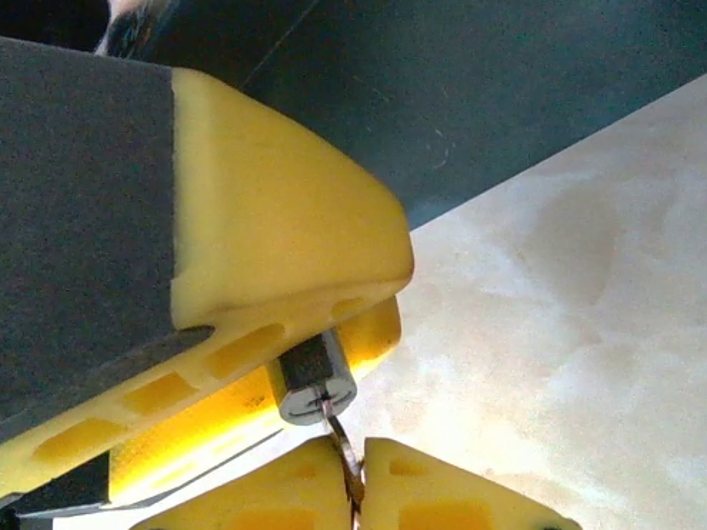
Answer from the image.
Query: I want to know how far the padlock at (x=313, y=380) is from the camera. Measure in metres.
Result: 0.09
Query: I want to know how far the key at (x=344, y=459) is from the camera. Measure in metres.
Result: 0.08
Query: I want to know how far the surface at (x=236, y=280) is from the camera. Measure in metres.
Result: 0.07
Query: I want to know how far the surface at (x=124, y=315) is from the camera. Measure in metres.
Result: 0.06
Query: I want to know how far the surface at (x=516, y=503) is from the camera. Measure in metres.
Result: 0.07
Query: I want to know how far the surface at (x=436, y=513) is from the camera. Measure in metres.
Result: 0.07
